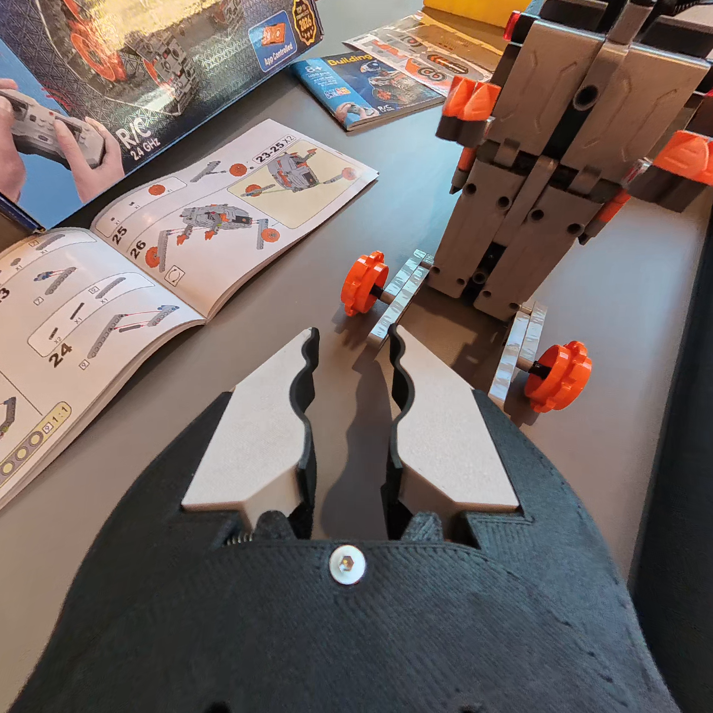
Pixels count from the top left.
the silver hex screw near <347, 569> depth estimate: 0.053 metres.
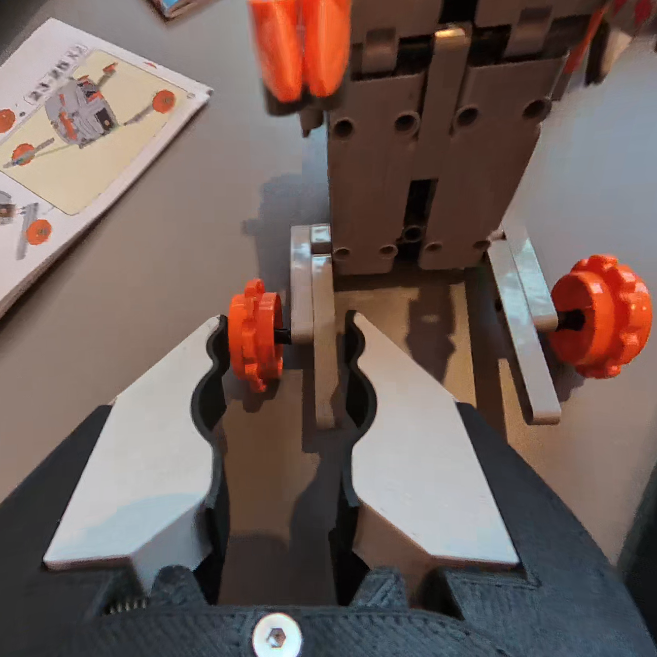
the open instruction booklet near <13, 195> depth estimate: 0.192 metres.
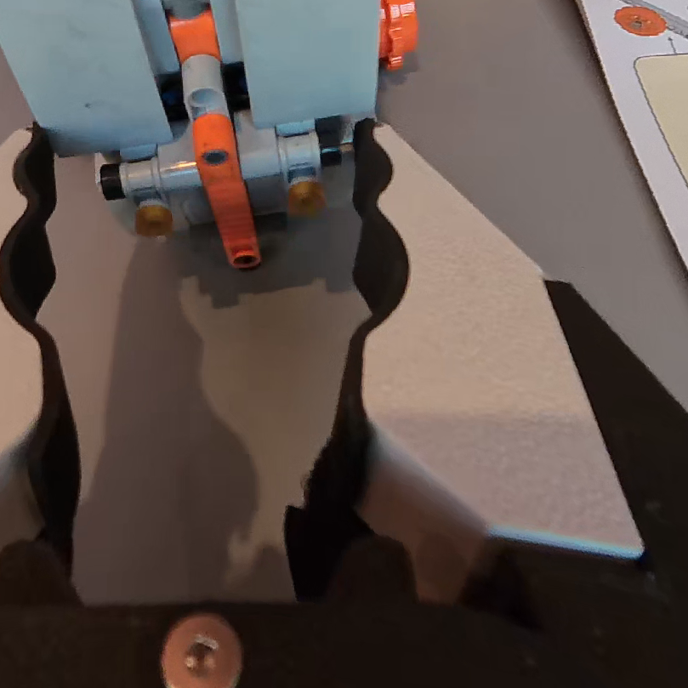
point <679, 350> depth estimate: 0.187 metres.
